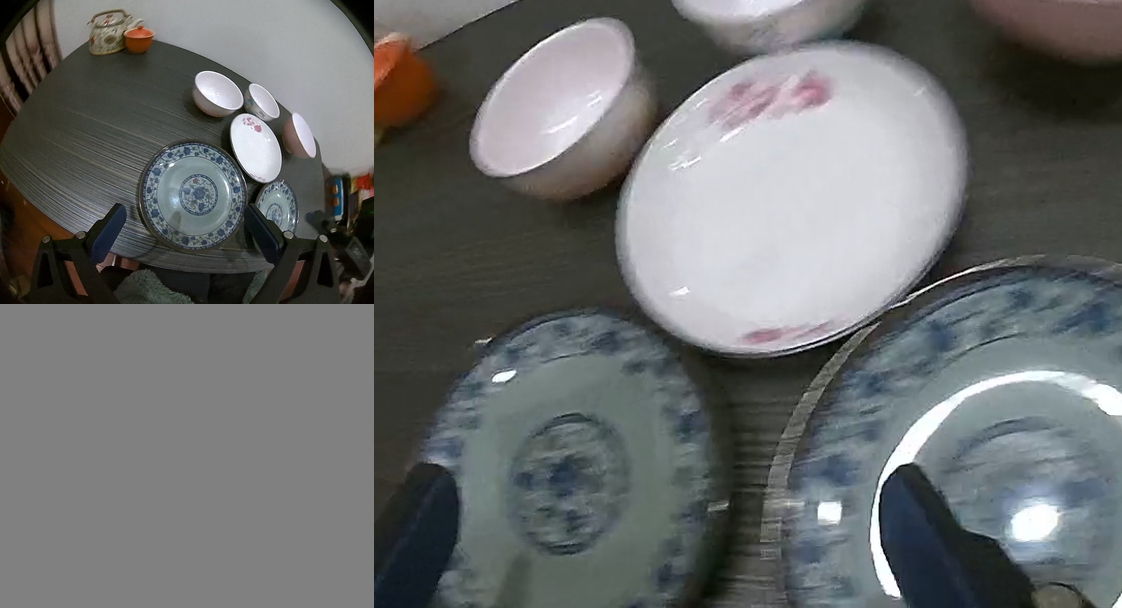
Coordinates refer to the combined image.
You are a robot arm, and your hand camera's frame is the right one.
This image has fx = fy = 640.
Question: Along the viewing direction, how far away is the white bowl @ [561, 107]?
Answer: about 0.388 m

Question: Is the spot at [448, 103] or the spot at [945, 141] the nearer one?
Answer: the spot at [945, 141]

Question: I'd like to know how much farther the spot at [759, 205] is than the spot at [1040, 544] from where the camera is.
Answer: about 0.113 m

Question: what is distance of the spot at [880, 253] to the camera
Answer: about 0.276 m

Question: How far off is the white bowl @ [561, 107] from the spot at [448, 103]?
Answer: about 0.208 m

Question: How do the spot at [454, 255] and the spot at [628, 162] compare, which is closer to the camera?
Answer: the spot at [628, 162]

